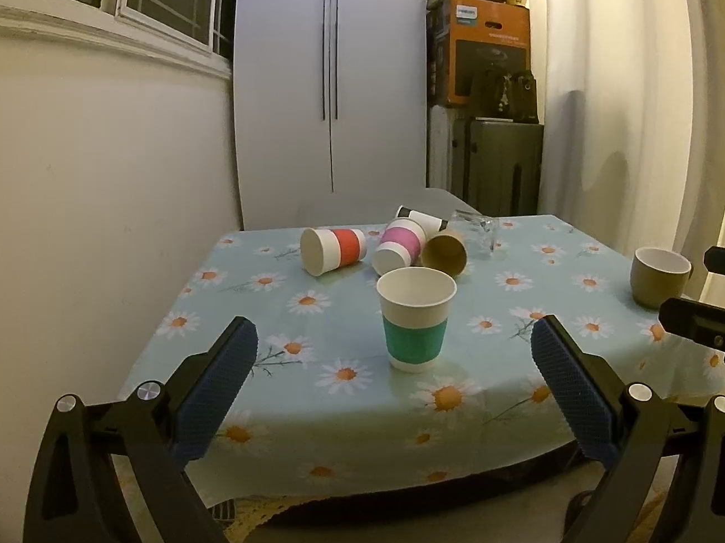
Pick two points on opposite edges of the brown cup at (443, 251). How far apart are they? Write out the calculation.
Actual size: about 6.7 cm
Edge pixels: (425, 245), (467, 260)
Size in the image = sqrt((467 - 425)^2 + (260 - 245)^2) = 45 px
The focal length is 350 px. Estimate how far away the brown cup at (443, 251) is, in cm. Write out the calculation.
Distance from the camera = focal length * actual size / size in the image = 350 * 6.7 / 45 = 52.1 cm
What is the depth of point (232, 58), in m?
1.507
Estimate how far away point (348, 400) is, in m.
0.286
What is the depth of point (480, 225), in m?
0.583
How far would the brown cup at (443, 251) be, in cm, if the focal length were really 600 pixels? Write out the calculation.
Distance from the camera = focal length * actual size / size in the image = 600 * 6.7 / 45 = 89.3 cm
